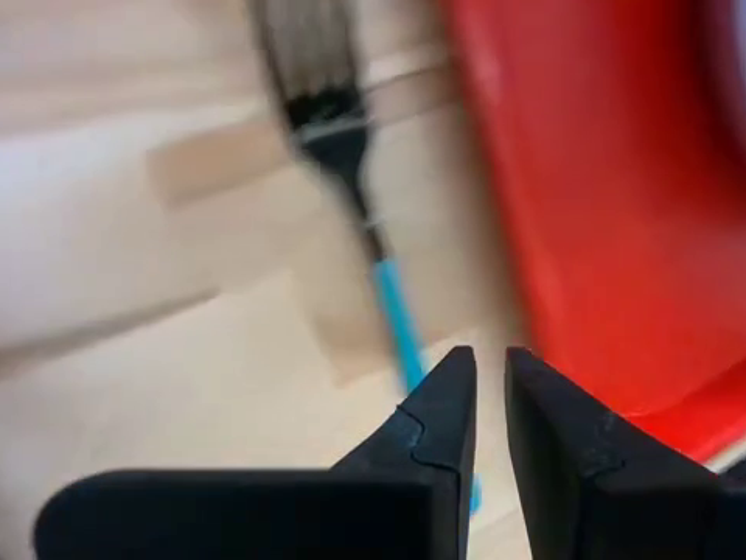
Left of the end effector or right of it, where's the teal-handled fork?
I'm going with left.
Is my end effector aligned on the teal handle at (387, 273) inside 0.5 inches?
No.
In the image, to point at the teal-handled fork, up or down for the end effector?
Shift up, then it points at the teal-handled fork.
Guess how far the teal-handled fork is from the lens. Measure in inches. A rough figure will do.
It's about 6 inches away.
